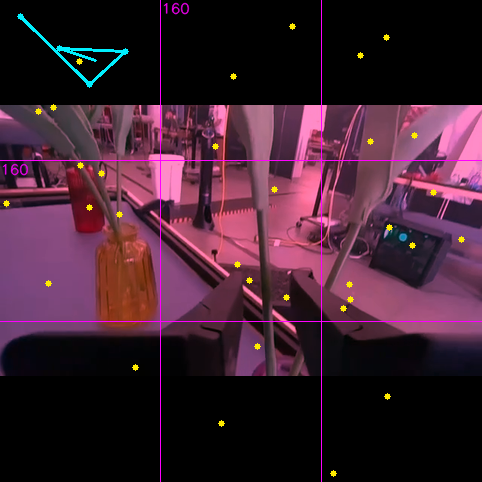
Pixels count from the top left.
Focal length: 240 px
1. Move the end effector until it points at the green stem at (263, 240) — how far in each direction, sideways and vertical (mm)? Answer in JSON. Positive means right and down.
{"right_mm": -2, "down_mm": -19}
